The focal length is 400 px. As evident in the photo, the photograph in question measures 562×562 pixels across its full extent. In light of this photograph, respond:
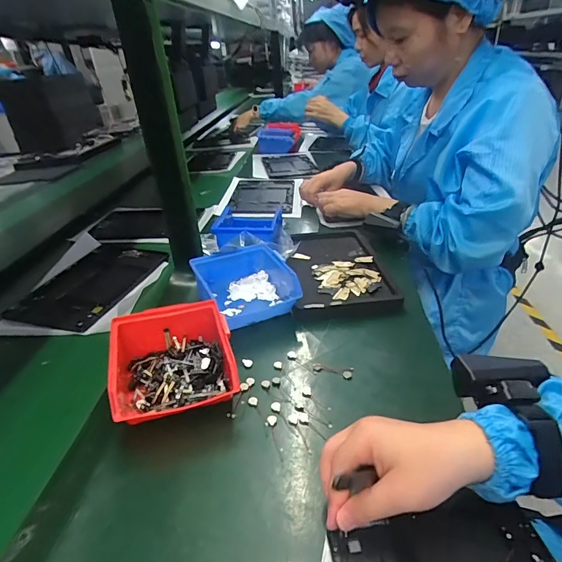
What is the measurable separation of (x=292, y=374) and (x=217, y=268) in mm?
218

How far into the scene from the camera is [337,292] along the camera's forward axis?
1.899ft

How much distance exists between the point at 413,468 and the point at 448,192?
54.2 centimetres

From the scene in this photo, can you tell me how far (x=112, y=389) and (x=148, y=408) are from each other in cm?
5.9

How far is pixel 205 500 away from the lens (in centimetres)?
33.9

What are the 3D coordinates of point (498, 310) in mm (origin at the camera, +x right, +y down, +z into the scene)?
(438, 60, 797)

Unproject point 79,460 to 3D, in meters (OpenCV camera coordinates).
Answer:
(-0.191, 0.170, 0.374)

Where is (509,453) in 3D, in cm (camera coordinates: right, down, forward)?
(15.9, 12.0, 27.6)

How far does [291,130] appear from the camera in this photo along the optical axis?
1.365 metres

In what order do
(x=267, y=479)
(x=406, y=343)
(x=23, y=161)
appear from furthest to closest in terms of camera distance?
(x=23, y=161), (x=406, y=343), (x=267, y=479)

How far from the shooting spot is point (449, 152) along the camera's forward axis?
65.0 cm

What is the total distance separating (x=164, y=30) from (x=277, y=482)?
1.502 metres

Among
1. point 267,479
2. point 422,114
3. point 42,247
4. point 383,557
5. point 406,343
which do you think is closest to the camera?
point 383,557

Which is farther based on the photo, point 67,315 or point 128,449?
point 67,315

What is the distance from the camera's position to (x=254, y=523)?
1.057 ft

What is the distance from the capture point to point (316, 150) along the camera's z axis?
1.313 meters

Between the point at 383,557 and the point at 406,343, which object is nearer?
the point at 383,557

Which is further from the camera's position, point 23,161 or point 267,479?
point 23,161

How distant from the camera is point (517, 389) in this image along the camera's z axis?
1.020 feet

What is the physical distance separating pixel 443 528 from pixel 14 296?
103.1 centimetres

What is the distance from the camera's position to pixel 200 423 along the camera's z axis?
0.407m

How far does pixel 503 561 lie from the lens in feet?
0.930

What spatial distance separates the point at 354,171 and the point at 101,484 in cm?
80.4
